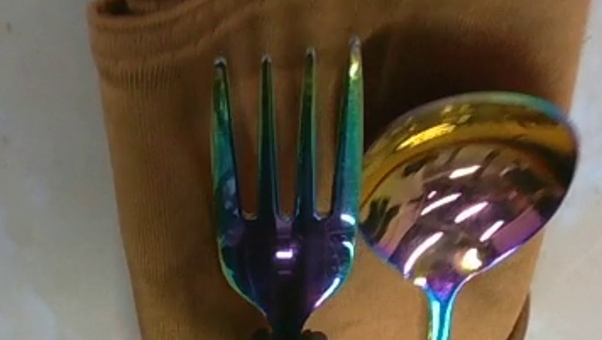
farthest of the surface at [410, 38] and the surface at [472, 293]: The surface at [472, 293].
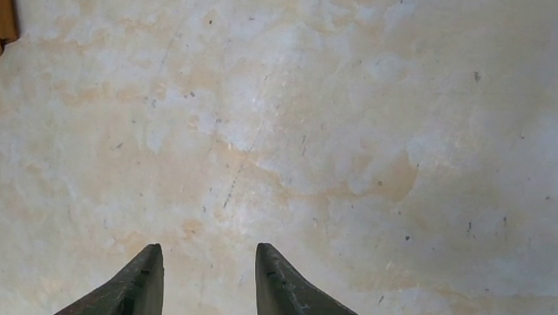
farthest of the surface at [539, 61] and the surface at [39, 125]: The surface at [39, 125].
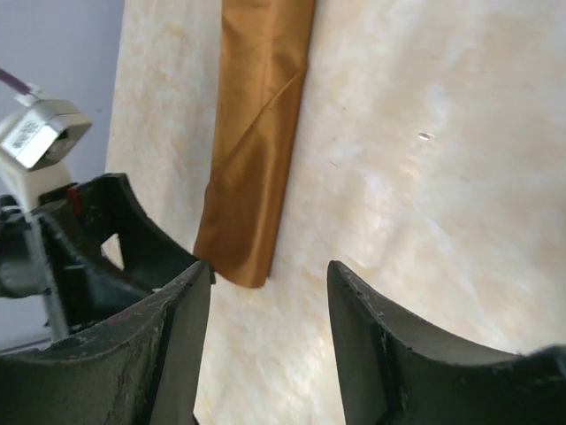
farthest of the surface at [300, 365] and the surface at [445, 222]: The surface at [300, 365].
